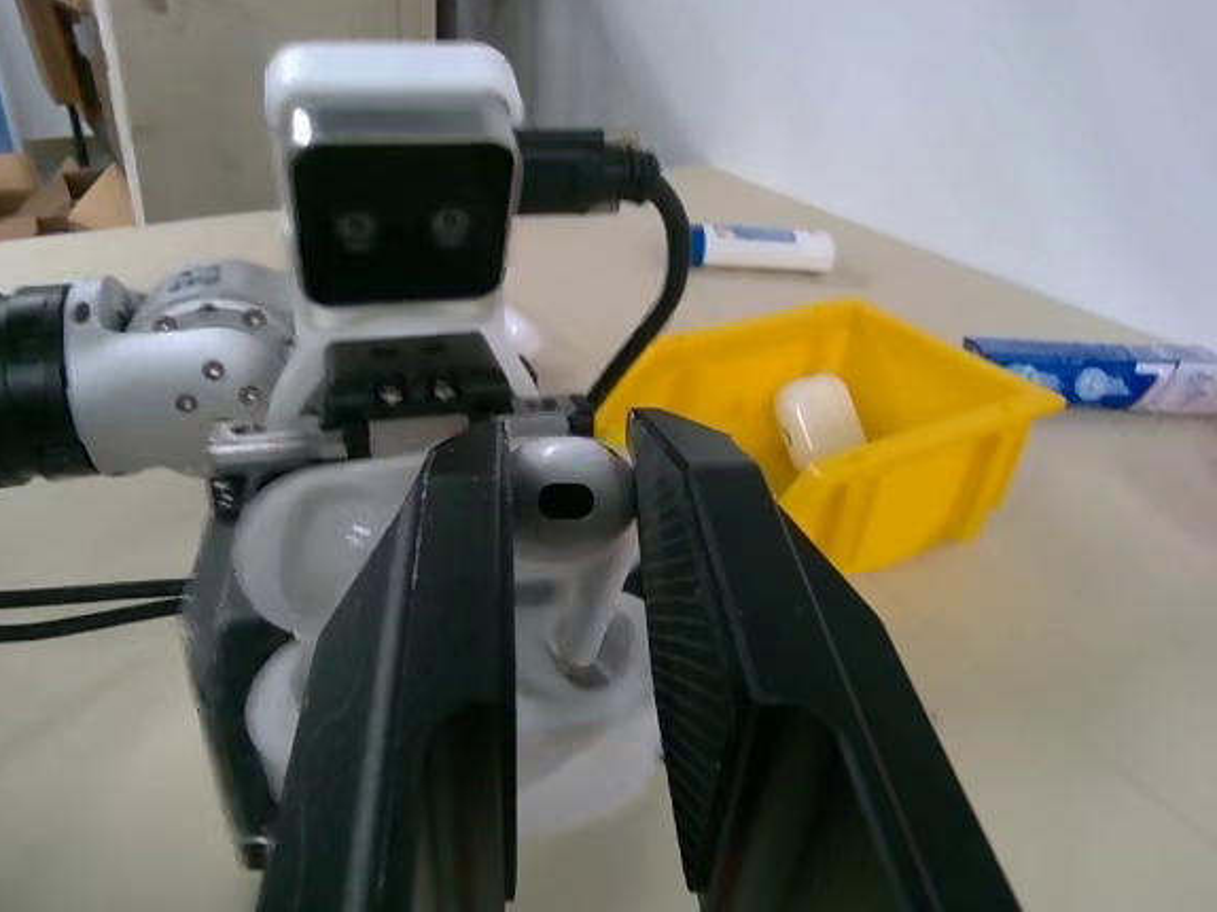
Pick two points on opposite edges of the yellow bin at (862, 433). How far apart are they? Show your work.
Physical size: about 17.0 cm
Opposite edges: (681, 334), (995, 507)
Apparent size = sqrt((995 - 681)^2 + (507 - 334)^2) = 359 px
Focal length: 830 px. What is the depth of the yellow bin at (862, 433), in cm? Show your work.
Distance = focal length * physical size / apparent size = 830 * 17.0 / 359 = 39.3 cm
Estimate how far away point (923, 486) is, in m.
0.367
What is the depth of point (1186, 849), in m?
0.272
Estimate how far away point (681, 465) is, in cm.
7.9
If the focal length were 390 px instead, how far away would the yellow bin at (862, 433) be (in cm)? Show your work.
Distance = focal length * physical size / apparent size = 390 * 17.0 / 359 = 18.5 cm
